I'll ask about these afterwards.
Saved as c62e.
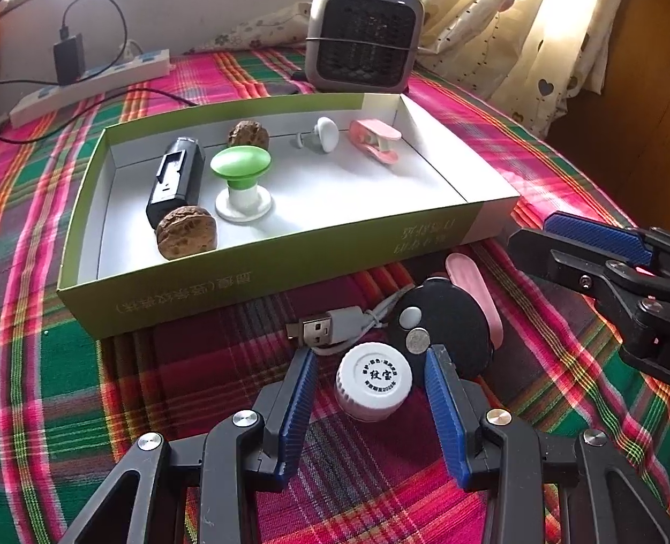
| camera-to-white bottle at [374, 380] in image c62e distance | 10.9 cm |
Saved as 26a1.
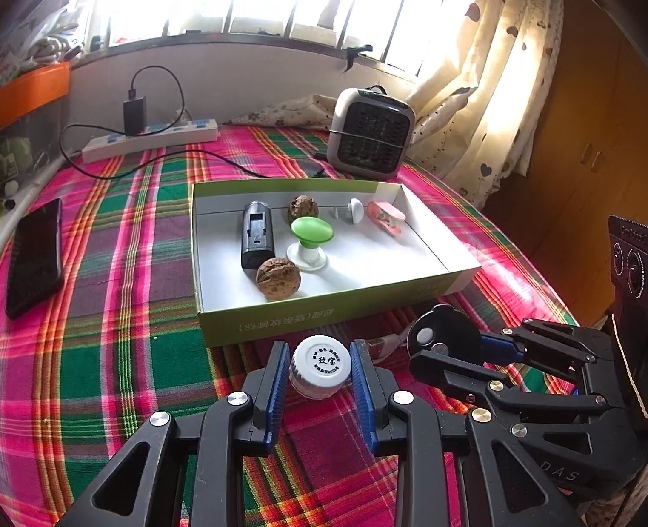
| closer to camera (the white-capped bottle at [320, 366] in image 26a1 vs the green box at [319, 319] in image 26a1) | the white-capped bottle |
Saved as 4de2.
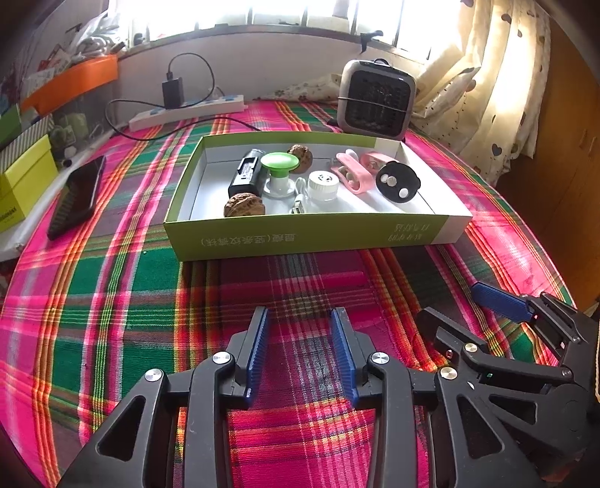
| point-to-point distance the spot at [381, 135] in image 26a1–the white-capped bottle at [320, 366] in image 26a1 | 33.7 cm |
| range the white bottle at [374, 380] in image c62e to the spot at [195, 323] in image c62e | 8.0 cm |
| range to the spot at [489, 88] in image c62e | 64.1 cm |
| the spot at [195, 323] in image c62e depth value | 13.4 cm |
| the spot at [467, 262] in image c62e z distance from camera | 14.6 cm |
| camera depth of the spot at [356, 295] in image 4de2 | 14.4 cm |
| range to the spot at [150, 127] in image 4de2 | 34.6 cm |
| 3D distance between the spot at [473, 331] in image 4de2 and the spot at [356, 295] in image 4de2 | 9.8 cm |
